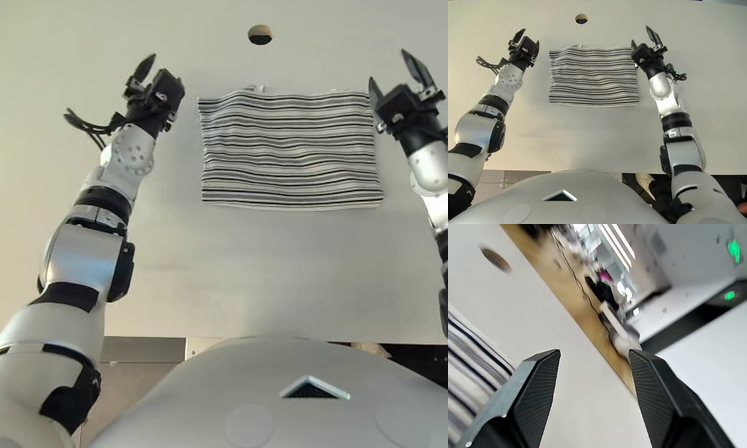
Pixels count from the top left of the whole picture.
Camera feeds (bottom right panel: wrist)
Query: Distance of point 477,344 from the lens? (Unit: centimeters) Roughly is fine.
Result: roughly 14 centimeters
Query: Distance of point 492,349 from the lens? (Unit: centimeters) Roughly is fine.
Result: roughly 15 centimeters
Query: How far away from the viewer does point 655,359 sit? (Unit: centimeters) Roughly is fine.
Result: roughly 7 centimeters
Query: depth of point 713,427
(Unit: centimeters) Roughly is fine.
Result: roughly 5 centimeters
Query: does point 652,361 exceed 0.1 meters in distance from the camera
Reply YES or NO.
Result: NO
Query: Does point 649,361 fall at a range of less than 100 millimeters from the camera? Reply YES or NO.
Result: YES
